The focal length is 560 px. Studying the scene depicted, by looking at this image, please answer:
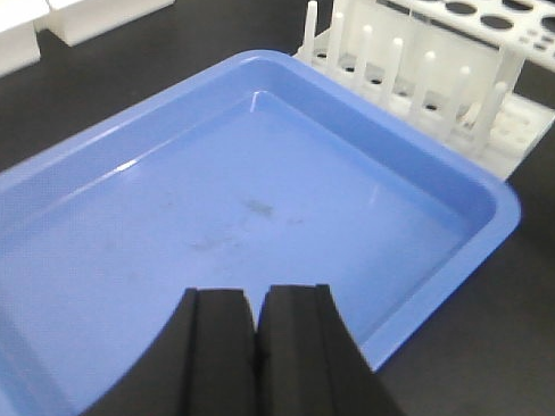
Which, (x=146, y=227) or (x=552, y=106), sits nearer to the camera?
(x=146, y=227)

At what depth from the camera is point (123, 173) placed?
1.378 ft

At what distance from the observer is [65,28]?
0.52 metres

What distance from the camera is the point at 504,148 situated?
0.44 metres

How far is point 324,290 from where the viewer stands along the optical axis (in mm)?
114

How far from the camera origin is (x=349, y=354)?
0.10m

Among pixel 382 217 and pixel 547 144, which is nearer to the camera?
pixel 382 217

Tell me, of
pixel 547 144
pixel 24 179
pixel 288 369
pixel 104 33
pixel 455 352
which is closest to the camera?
pixel 288 369

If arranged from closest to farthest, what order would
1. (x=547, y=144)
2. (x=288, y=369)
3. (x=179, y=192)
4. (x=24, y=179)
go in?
(x=288, y=369) → (x=24, y=179) → (x=179, y=192) → (x=547, y=144)

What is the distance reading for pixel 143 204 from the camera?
0.40 metres

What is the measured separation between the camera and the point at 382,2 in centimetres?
44.1

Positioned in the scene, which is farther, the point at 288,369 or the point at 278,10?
the point at 278,10

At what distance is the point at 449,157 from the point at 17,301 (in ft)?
0.99

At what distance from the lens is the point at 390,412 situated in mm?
80

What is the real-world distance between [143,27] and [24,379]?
375 millimetres

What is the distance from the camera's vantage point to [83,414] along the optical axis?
74mm

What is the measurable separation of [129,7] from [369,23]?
0.25 metres

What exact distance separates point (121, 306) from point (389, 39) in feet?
0.95

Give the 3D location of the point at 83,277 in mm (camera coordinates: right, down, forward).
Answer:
(-126, 45, 360)

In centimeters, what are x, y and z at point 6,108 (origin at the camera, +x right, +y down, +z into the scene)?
(-23.3, -8.5, 47.1)

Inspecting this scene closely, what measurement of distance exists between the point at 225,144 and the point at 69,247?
0.14 meters

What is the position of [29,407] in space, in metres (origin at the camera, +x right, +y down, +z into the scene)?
(-0.127, 0.102, 0.288)

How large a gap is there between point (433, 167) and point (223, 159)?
15.7 centimetres
